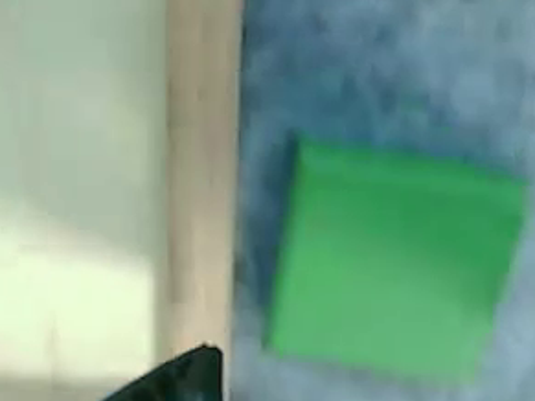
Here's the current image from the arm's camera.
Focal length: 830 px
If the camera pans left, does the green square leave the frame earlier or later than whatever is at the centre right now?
earlier
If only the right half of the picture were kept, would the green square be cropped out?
no
